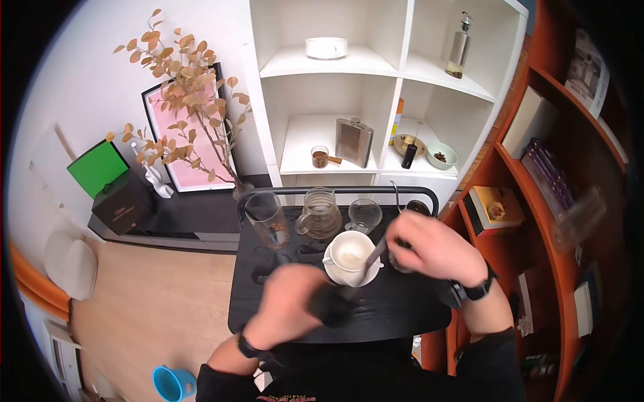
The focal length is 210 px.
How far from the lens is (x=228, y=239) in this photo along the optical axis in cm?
124.4

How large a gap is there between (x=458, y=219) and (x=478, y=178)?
0.689ft

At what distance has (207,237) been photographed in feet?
3.834

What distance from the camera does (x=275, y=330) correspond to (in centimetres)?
23.7

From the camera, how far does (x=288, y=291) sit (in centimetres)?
23.1

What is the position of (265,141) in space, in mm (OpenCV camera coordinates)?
(-177, -210, 579)

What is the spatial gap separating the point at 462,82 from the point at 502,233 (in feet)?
2.093

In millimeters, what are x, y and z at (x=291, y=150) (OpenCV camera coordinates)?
(-123, -227, 752)

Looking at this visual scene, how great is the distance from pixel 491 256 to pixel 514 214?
9.07 inches

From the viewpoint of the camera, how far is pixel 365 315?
1.483 feet

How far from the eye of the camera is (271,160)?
64.7 centimetres

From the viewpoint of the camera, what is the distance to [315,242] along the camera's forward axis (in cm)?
57.2

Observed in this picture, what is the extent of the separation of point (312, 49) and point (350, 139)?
12.51 inches

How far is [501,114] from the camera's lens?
1.415 ft

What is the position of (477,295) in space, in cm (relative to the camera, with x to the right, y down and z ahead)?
(22.5, 12.5, 22.2)

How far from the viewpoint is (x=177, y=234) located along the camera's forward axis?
3.861 feet
